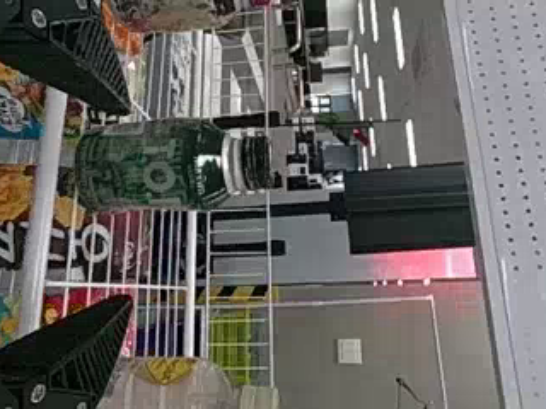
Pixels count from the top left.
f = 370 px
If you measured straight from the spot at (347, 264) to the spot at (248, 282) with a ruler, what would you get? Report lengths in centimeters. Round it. 56 centimeters
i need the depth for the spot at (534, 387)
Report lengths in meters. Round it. 0.38 meters
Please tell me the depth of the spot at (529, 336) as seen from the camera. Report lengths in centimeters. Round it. 39 centimeters
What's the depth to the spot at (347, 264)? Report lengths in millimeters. 2044 millimeters
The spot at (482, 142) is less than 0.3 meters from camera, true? no
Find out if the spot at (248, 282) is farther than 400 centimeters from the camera no
